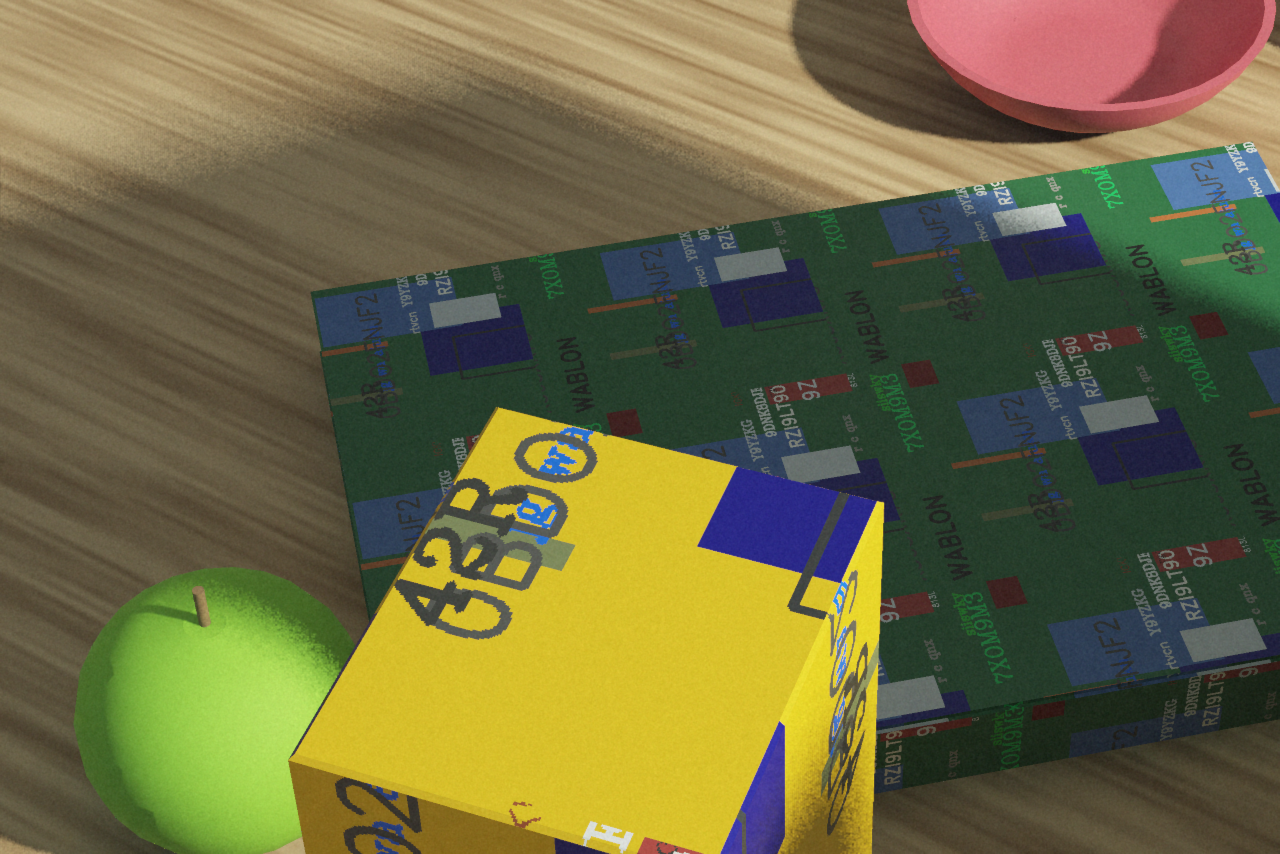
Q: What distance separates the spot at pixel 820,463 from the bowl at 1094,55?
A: 0.197 m
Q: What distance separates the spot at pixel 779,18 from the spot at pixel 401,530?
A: 0.242 m
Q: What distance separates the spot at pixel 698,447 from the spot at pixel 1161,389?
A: 0.113 m
